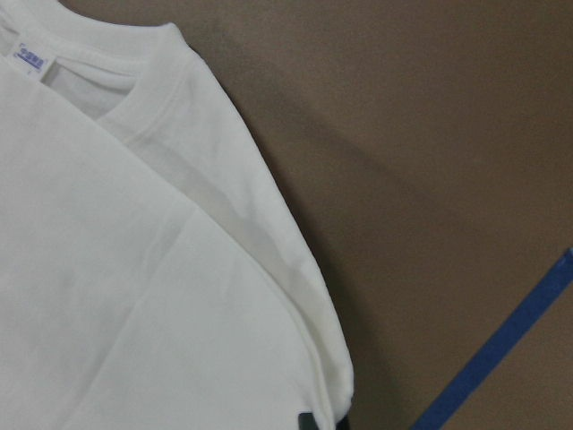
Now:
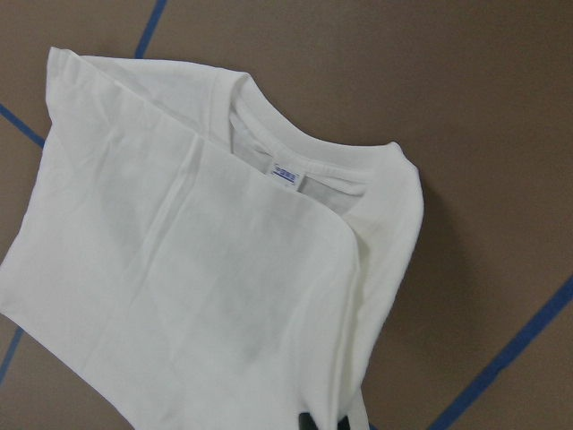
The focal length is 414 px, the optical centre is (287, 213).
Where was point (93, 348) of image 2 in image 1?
out of view
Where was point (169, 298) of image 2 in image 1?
out of view
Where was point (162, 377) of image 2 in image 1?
out of view
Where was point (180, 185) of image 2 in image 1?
out of view
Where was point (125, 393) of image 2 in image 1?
out of view
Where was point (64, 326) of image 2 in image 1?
out of view
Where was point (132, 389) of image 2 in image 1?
out of view
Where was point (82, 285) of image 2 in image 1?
out of view
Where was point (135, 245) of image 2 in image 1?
out of view
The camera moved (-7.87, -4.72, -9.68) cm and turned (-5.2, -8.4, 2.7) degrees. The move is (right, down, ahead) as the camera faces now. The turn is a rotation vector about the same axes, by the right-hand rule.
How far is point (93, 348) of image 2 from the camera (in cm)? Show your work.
In image 1: out of view, so can't triangulate
Depth by eye ≈ 39.5 cm
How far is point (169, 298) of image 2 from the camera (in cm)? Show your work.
In image 1: out of view, so can't triangulate
Depth by eye ≈ 35.3 cm
